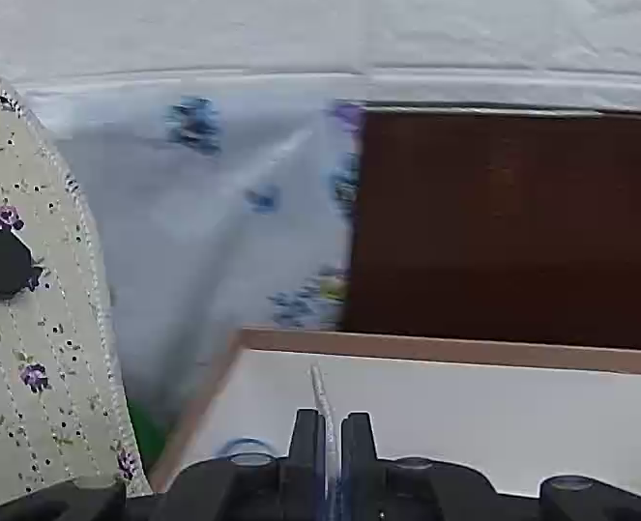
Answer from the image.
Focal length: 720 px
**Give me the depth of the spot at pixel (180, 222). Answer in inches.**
16.6 inches or so.

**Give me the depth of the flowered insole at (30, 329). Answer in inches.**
7.7 inches or so.

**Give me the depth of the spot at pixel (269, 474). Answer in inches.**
3.9 inches or so.

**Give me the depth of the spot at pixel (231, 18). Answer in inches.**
15.4 inches or so.

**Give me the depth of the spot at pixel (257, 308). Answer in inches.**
17.0 inches or so.

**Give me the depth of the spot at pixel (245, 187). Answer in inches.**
15.8 inches or so.

